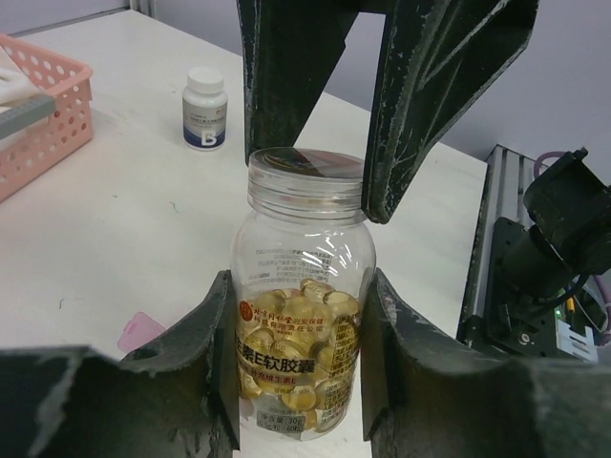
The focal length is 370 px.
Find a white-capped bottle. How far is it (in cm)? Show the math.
Location: (204, 97)
Edge pixels: (204, 67), (204, 150)
Span in pixels = 150 - 67 = 83 px
Actual span ≈ 9.3 cm
Distance from the camera = focal length · actual span / span in pixels = 370 · 9.3 / 83 = 41.5 cm
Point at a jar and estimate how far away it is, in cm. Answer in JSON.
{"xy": [302, 252], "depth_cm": 10.3}
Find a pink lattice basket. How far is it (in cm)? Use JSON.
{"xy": [32, 155], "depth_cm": 35.0}
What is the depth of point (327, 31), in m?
0.128
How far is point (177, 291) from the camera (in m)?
0.319
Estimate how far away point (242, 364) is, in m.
0.113
